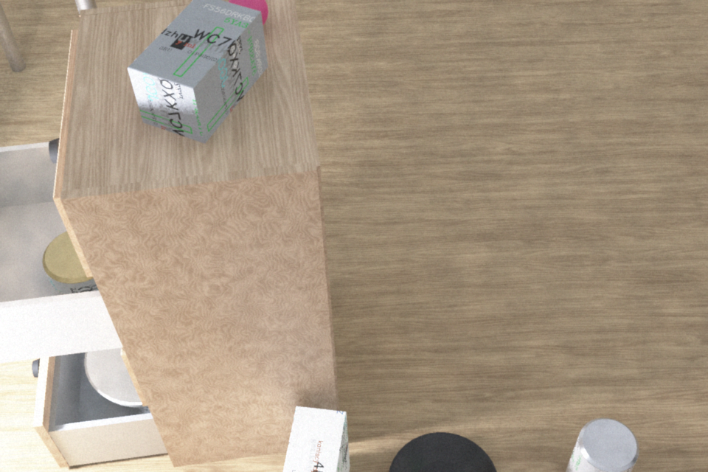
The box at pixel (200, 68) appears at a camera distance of 79.0 centimeters.
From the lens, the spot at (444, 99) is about 166.9 centimeters away.
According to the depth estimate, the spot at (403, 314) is 136.2 centimeters from the camera.
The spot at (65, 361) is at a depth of 121.7 centimeters.
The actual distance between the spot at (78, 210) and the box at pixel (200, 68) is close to 16.9 centimeters.
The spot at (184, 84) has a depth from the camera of 77.6 centimeters.
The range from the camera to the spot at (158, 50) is 80.7 centimeters.
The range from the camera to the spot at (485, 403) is 126.2 centimeters.
